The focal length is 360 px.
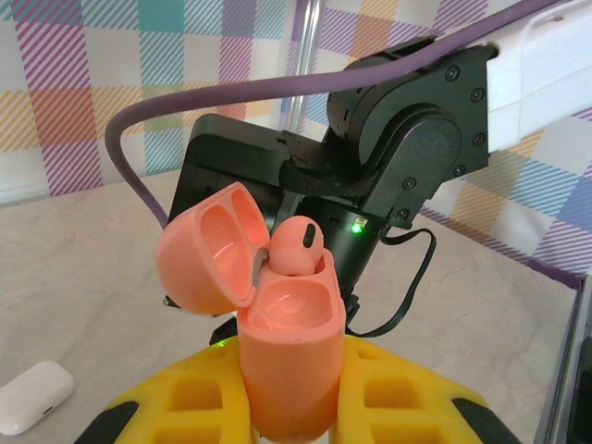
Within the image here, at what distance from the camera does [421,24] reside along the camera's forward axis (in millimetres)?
730

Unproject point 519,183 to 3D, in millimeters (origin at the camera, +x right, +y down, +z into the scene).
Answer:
(444, -77, 698)

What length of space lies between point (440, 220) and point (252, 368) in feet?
2.734

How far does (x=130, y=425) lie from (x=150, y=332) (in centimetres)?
37.7

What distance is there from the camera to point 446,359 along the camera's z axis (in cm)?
43.7

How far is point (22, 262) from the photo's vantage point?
45.6cm

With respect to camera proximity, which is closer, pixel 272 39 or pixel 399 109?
pixel 399 109

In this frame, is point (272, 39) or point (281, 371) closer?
point (281, 371)

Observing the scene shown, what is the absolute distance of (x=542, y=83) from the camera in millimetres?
169

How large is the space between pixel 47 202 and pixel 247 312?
63.7 centimetres

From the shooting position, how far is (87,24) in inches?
21.31

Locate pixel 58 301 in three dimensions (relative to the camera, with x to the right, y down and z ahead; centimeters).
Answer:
(-26.7, 9.0, 41.4)

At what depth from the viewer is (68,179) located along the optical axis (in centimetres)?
61.9

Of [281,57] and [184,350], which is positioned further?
[281,57]

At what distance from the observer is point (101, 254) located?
1.616 ft

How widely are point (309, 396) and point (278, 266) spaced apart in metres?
0.026

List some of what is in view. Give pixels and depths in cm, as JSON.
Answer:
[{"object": "salmon-pink charging case", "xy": [289, 369], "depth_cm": 6.4}, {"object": "closed white case", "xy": [32, 396], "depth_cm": 30.2}, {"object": "seated earbud", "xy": [298, 248], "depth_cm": 8.1}]

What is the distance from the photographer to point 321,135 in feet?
3.175
